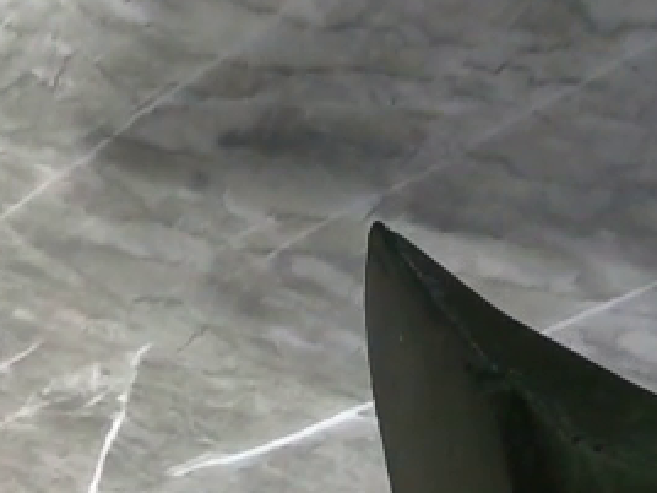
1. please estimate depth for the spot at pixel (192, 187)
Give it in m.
0.164 m
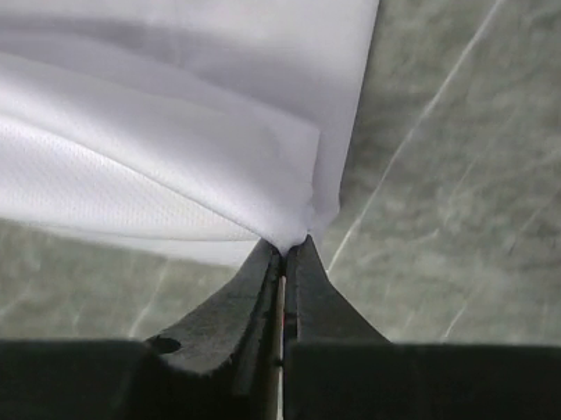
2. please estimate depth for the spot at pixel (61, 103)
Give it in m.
0.151 m
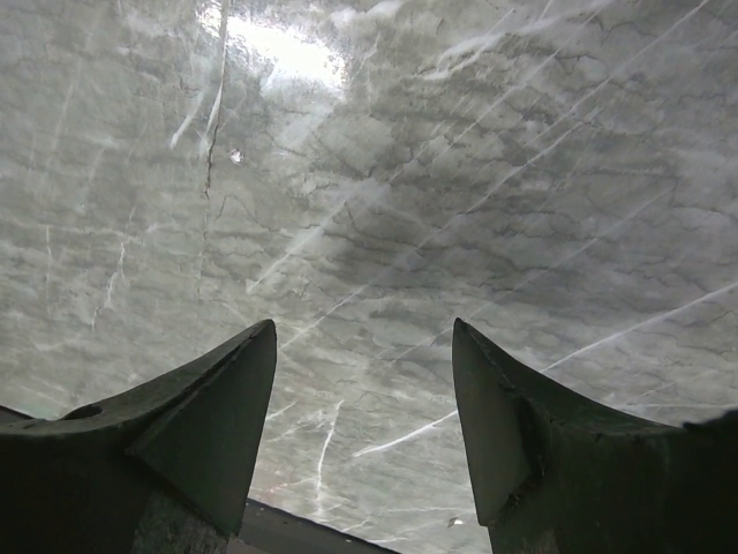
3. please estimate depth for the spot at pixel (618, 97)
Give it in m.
0.115 m
